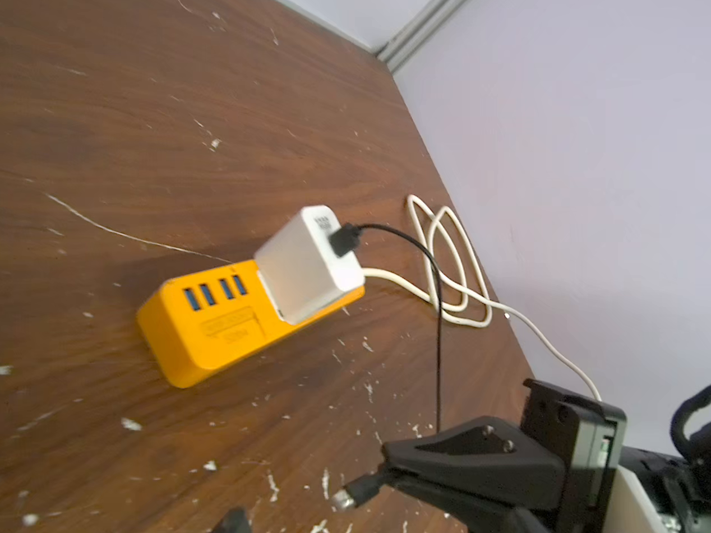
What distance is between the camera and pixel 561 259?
0.583 m

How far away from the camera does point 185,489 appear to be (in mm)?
185

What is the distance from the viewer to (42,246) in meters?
0.191

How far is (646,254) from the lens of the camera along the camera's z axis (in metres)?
0.519

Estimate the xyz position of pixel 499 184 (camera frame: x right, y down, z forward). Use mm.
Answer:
(241, -124, 627)

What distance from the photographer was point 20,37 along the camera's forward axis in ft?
0.763

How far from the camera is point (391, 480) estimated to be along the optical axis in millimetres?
169

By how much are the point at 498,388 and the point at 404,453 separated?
370mm

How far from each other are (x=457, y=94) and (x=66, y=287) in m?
0.627

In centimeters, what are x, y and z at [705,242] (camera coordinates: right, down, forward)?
(46.4, -2.9, 48.3)

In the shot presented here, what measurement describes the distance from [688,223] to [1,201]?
0.684 meters

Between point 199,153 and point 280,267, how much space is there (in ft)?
0.397

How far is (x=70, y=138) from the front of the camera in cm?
22.6

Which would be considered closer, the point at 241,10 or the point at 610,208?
the point at 241,10

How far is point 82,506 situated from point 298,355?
5.57 inches

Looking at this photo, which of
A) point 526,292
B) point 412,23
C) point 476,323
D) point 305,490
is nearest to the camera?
point 305,490

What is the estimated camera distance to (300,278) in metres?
0.223

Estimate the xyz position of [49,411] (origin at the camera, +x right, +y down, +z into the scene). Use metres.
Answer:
(-0.130, 0.058, 0.163)

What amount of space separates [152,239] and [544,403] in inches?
9.52

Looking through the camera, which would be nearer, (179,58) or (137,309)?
(137,309)

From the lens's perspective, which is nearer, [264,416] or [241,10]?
[264,416]

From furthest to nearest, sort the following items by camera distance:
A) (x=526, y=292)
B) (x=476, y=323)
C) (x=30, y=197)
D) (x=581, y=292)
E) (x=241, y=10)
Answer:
(x=526, y=292), (x=581, y=292), (x=476, y=323), (x=241, y=10), (x=30, y=197)

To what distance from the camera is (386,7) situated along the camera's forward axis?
0.610 meters
